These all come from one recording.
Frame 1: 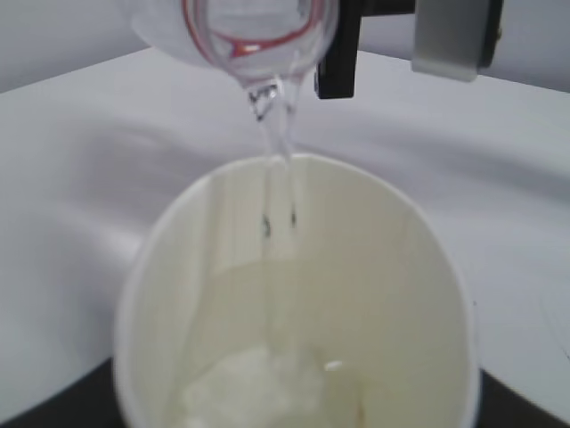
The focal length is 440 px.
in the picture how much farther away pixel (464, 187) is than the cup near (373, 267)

around 0.200 meters

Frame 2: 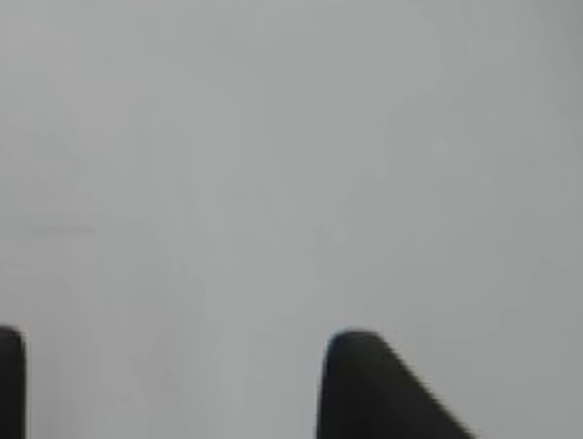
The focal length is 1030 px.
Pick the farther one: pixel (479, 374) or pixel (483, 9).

pixel (483, 9)

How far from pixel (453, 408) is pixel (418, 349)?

around 0.023 meters

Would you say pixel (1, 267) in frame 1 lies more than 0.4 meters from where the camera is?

no

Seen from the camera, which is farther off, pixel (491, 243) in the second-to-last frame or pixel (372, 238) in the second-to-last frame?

pixel (491, 243) in the second-to-last frame

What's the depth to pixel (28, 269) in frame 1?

around 0.215 meters

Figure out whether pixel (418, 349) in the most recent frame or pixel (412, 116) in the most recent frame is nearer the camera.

pixel (418, 349) in the most recent frame

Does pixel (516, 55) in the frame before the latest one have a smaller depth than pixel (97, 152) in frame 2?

no

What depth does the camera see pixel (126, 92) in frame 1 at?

around 0.426 meters

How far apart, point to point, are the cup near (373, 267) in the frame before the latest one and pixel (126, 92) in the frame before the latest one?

around 0.376 meters

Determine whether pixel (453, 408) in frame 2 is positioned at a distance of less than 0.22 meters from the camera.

no

